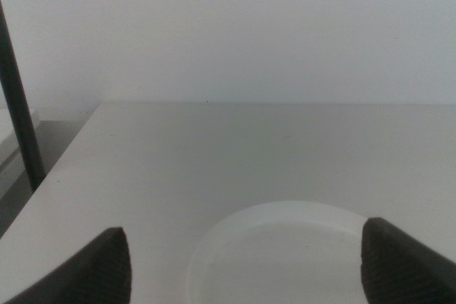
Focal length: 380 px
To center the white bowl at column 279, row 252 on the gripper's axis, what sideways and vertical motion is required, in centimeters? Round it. Just 3 cm right and 13 cm down.
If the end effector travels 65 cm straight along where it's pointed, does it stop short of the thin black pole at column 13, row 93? nope
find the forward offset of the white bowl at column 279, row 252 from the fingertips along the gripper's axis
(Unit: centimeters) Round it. 18 cm forward.
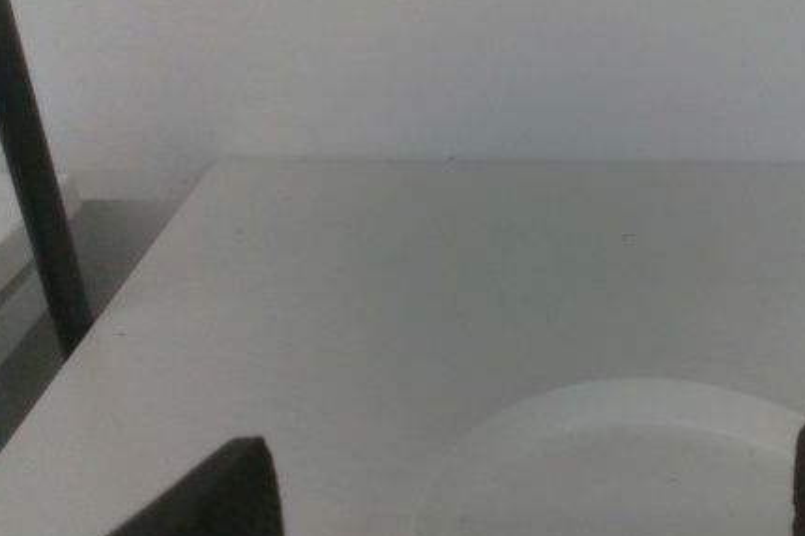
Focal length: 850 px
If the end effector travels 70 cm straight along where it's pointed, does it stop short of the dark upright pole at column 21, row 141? nope
